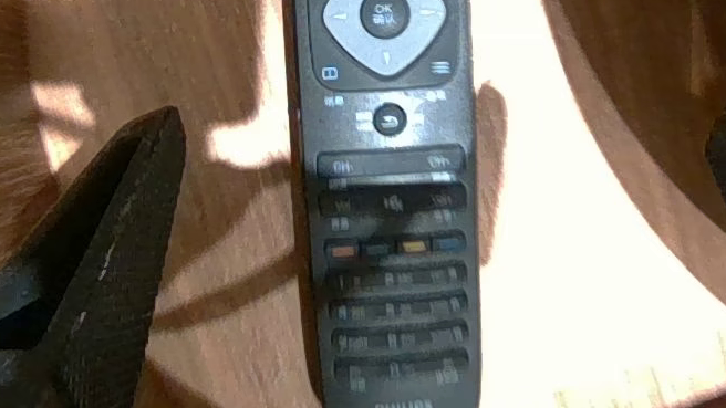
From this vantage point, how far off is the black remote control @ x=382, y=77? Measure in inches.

7.4 inches

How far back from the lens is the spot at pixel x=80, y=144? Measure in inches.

8.2 inches

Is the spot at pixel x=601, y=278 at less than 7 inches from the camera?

No

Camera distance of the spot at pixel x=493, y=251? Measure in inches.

9.0 inches

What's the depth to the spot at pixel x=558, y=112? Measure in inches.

8.8 inches

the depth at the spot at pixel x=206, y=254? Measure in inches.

8.6 inches

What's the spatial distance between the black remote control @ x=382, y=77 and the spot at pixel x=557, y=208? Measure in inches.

3.1 inches

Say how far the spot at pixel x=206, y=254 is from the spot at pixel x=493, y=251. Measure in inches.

3.5 inches

